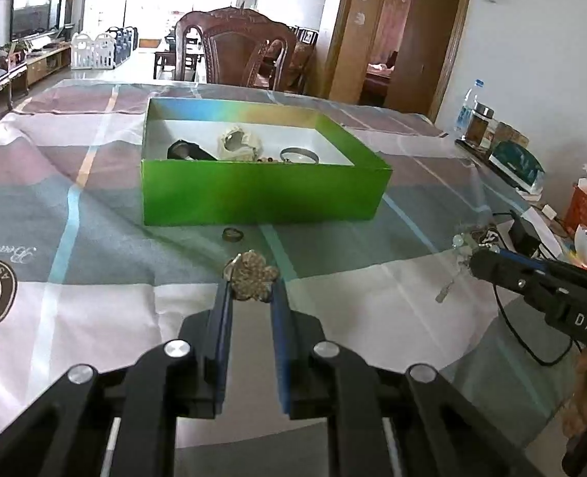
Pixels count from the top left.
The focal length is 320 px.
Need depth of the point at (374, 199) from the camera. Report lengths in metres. 0.373 m
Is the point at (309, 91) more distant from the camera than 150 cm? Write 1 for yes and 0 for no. 1
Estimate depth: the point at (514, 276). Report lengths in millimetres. 159 mm
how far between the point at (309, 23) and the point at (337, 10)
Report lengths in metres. 0.840 m
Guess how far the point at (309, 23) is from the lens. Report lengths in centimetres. 265.1 cm
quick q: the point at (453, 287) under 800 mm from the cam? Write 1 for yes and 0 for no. 1
